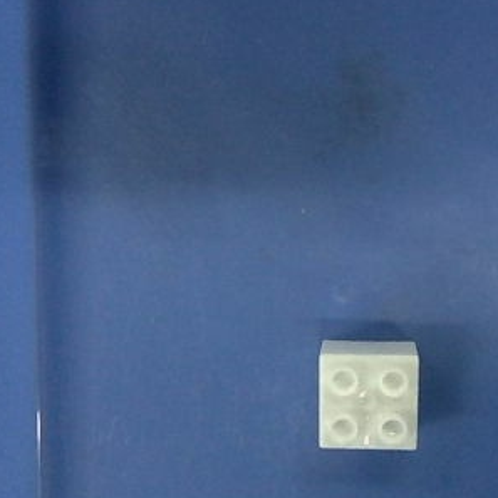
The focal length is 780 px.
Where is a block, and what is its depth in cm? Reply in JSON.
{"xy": [368, 378], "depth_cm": 25.1}
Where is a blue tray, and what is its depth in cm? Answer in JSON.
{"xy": [255, 104], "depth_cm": 26.0}
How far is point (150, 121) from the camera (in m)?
0.263
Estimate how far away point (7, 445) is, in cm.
26.8
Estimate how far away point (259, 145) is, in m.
0.262
